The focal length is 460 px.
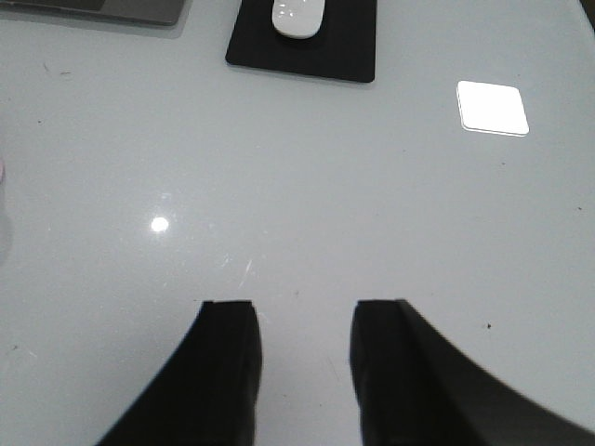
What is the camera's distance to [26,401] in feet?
0.987

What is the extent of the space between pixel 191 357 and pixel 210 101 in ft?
1.332

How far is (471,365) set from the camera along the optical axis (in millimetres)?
83

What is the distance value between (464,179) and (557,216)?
86 mm

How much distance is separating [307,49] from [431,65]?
142mm

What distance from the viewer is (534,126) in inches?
18.87

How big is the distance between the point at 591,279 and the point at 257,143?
31.2 centimetres

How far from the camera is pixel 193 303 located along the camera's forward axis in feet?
1.135

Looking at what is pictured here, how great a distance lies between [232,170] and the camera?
16.43 inches

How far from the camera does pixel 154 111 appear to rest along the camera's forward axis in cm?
44.9

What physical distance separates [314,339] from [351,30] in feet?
1.227

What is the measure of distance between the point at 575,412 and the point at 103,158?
42.5 cm

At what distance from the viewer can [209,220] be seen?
0.386 m

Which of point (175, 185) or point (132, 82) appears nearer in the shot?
point (175, 185)

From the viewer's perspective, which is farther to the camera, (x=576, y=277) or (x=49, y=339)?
(x=576, y=277)

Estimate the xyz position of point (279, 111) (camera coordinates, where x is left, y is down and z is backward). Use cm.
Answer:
(1.5, -10.3, -46.3)

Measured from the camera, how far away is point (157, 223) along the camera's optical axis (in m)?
0.381

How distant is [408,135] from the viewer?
0.459m

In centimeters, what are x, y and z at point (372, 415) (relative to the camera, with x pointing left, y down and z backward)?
(-1.5, 3.9, -8.8)

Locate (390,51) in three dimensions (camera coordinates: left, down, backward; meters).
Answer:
(-0.110, -0.185, -0.530)

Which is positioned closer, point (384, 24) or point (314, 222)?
point (314, 222)

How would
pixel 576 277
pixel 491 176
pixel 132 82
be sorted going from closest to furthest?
pixel 576 277 < pixel 491 176 < pixel 132 82

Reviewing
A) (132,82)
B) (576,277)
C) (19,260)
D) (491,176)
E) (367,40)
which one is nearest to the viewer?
(19,260)
